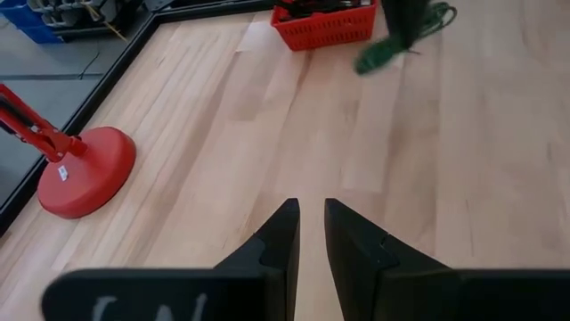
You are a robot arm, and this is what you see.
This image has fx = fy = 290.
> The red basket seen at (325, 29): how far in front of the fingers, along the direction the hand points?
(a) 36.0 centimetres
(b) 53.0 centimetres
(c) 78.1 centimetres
a
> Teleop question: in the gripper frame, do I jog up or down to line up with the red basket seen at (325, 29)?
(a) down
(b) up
b
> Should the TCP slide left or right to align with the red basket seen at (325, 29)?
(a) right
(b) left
a
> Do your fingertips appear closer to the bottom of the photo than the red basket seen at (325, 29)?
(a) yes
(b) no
a
